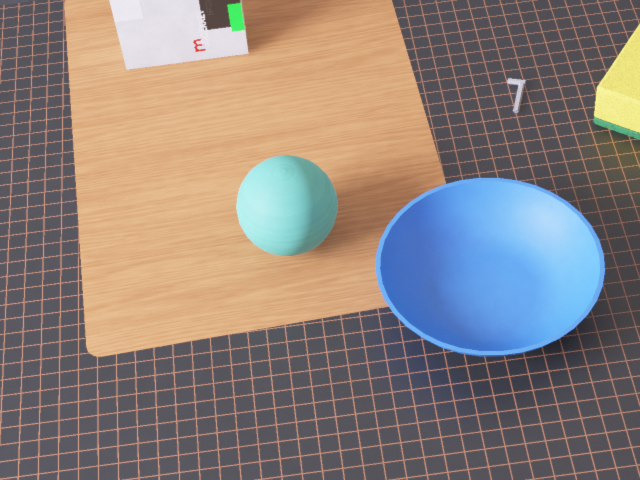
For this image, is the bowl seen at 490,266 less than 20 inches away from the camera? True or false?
False.
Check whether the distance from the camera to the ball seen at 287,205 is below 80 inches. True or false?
True.
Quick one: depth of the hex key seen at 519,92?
41.5 inches or so.
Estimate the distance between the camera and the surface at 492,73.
Looks like 42.3 inches.
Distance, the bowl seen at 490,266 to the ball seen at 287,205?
Close to 5.7 inches.
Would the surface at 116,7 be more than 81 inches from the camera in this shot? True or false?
False.
